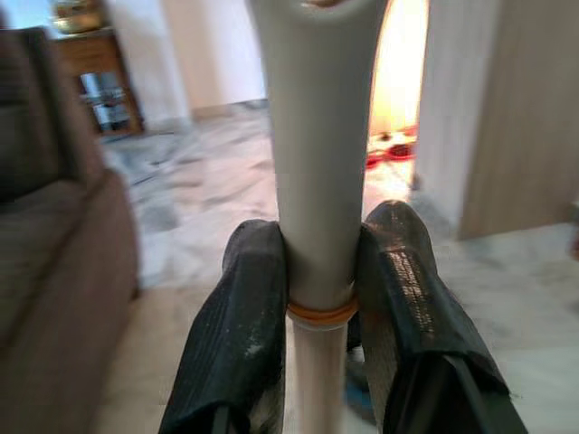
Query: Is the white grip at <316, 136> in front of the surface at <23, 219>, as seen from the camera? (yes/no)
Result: Yes
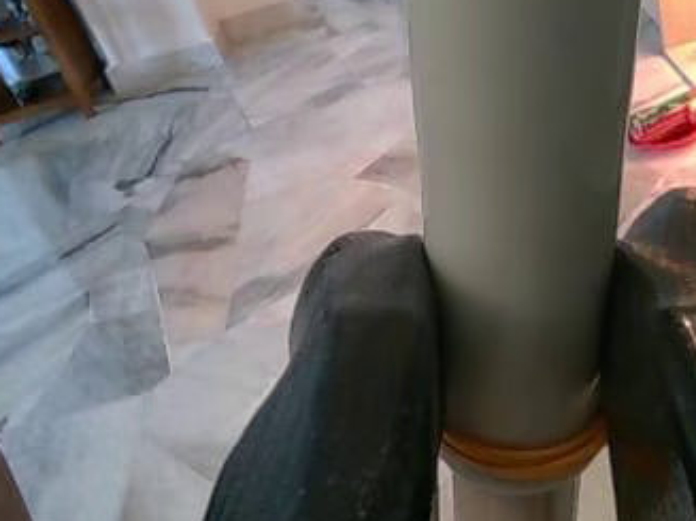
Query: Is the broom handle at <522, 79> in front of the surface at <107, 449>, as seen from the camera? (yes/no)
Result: Yes
